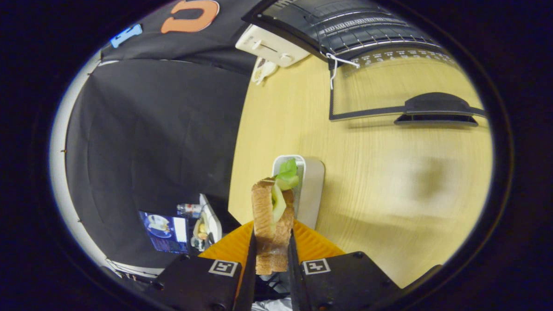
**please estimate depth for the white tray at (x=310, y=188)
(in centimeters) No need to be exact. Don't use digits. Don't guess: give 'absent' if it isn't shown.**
nineteen centimetres

